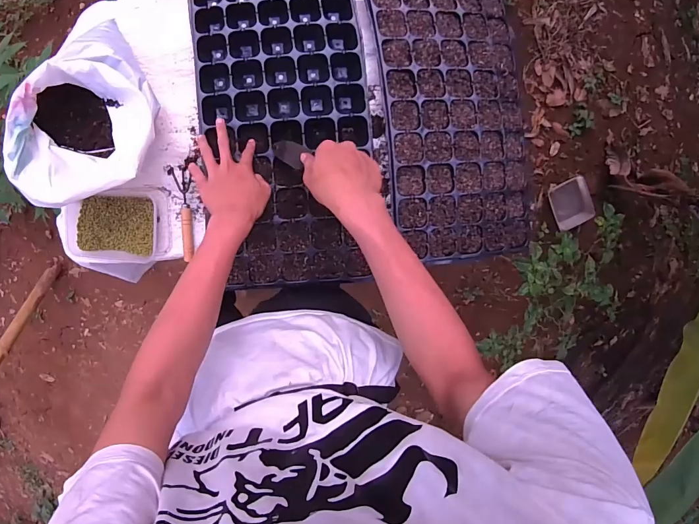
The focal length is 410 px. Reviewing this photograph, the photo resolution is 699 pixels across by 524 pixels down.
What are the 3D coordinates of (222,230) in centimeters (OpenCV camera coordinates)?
(-15.1, -3.7, 46.6)

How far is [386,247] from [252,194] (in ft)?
0.642

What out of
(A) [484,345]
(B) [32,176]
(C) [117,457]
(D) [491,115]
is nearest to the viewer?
(C) [117,457]

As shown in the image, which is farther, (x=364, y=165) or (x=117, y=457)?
(x=364, y=165)

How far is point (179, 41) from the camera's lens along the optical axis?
1.964ft

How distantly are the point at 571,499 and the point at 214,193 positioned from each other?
0.506 metres

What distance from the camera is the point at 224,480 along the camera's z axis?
0.283 m

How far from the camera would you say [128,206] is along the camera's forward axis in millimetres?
602

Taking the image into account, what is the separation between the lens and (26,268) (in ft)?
4.374

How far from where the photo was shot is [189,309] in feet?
1.293

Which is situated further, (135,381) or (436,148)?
(436,148)

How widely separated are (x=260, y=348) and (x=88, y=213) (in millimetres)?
399

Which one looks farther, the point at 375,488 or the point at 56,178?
the point at 56,178

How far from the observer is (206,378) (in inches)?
18.34

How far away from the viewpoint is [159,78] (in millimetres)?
585

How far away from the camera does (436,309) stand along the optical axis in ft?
1.402

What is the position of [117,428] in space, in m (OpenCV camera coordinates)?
(-0.189, 0.150, 0.288)

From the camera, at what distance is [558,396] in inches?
11.35

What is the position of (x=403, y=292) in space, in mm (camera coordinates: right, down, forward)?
(59, 33, 437)

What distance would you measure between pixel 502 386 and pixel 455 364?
8.4 cm

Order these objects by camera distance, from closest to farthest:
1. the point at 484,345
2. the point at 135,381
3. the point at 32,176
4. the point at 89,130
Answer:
1. the point at 135,381
2. the point at 32,176
3. the point at 89,130
4. the point at 484,345

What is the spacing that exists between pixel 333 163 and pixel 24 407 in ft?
6.916

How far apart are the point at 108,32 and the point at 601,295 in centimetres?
129.7
